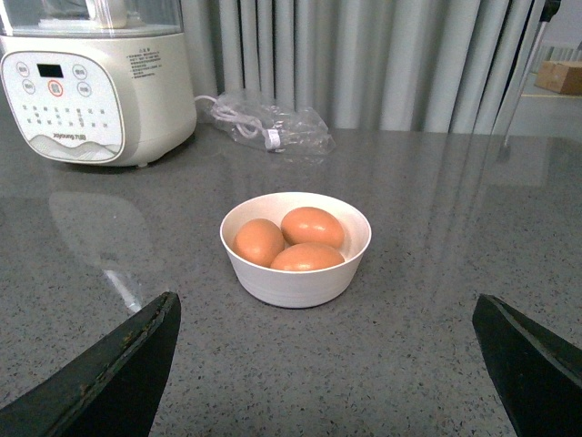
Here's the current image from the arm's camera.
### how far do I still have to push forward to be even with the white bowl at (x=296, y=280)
I'd say 4.6 inches.

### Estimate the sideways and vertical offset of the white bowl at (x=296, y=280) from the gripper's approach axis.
Shift 0.2 inches to the left and 3.4 inches down.

